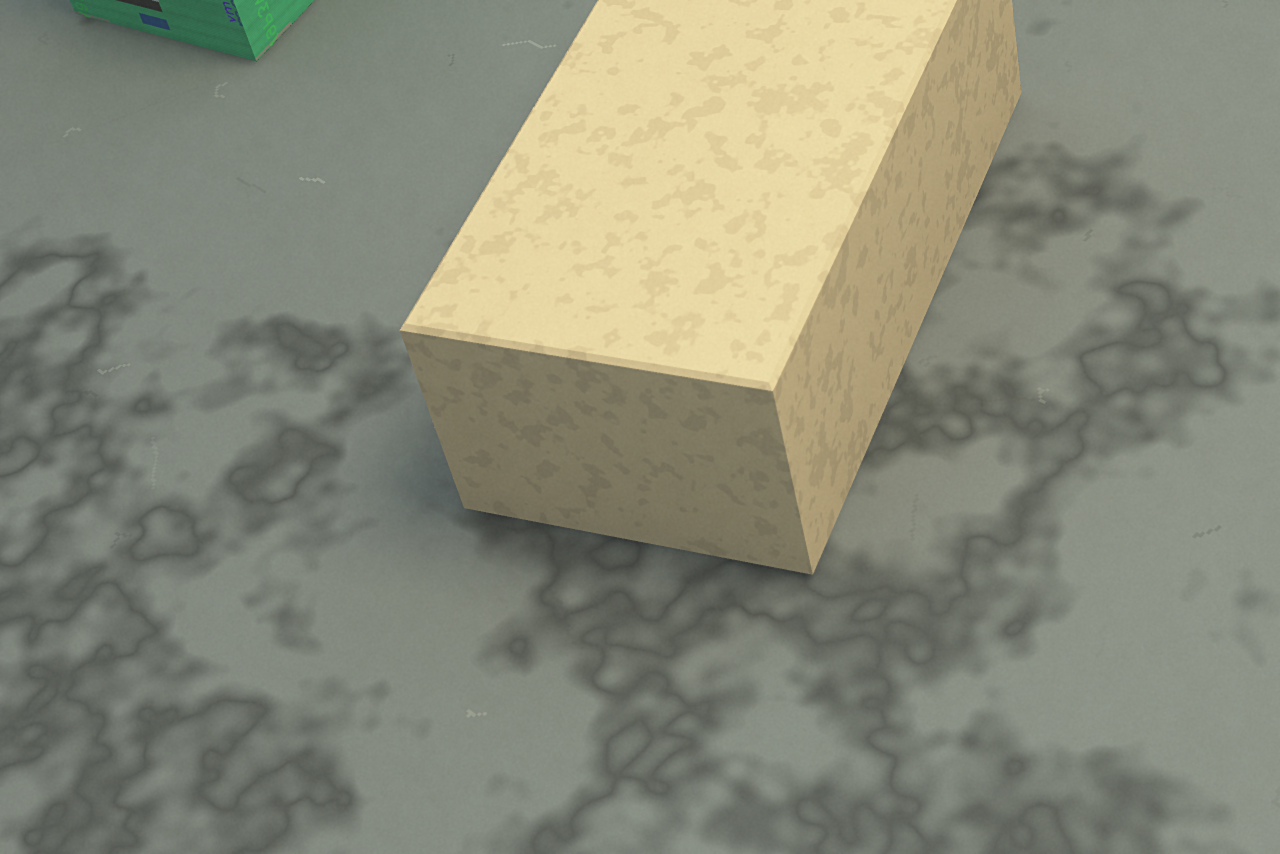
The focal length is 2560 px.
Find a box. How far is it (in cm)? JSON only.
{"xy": [710, 265], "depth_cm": 36.9}
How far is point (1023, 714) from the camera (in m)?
0.357
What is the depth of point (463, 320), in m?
0.371
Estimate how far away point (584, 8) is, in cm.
48.5
